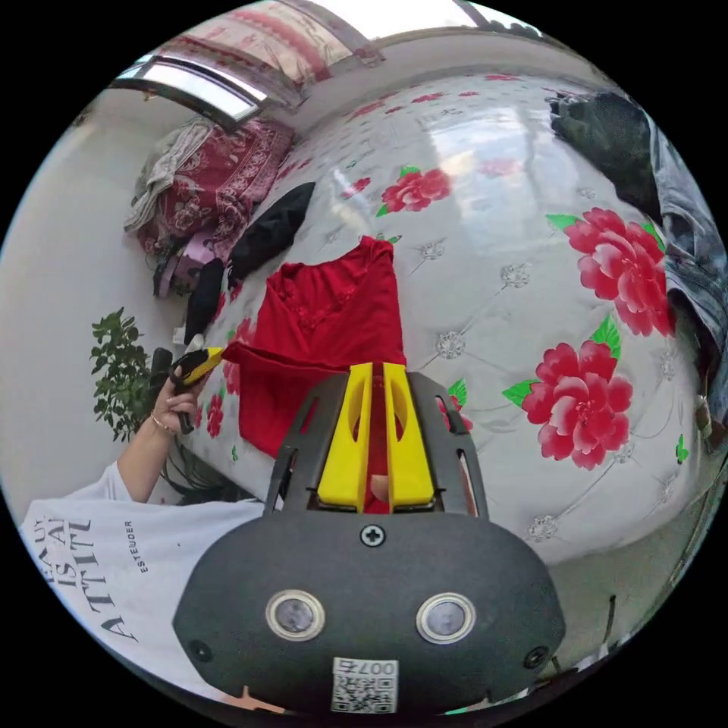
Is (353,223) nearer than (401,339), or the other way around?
(401,339)

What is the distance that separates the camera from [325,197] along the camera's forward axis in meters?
0.463

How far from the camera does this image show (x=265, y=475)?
354 mm

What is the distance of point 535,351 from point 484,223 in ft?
0.643

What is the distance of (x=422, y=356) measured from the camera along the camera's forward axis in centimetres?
24.8

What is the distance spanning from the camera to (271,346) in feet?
1.287

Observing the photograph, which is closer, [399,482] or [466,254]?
[399,482]

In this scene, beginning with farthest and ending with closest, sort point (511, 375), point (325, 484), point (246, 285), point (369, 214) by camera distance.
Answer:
point (246, 285) > point (369, 214) > point (511, 375) > point (325, 484)

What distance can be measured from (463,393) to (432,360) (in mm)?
53

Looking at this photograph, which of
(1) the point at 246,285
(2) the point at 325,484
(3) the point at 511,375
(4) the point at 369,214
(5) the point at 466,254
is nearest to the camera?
(2) the point at 325,484

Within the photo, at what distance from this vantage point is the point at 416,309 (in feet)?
0.867

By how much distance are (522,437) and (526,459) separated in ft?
0.075

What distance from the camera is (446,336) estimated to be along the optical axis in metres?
0.238

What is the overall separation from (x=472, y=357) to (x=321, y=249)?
37.0cm

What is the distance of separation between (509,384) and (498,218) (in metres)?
0.235

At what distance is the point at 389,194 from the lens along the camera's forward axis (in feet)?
1.112

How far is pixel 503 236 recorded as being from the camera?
21.4 centimetres

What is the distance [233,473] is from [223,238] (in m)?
0.988

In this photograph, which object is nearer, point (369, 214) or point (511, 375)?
point (511, 375)

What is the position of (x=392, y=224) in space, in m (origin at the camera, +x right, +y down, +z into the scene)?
(0.049, -0.253, 0.317)

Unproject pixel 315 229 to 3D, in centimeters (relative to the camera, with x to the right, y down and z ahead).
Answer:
(-11.7, -33.9, 43.7)

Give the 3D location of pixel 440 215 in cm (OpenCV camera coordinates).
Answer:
(12.0, -24.4, 27.0)

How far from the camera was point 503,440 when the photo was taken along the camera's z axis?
0.182 m
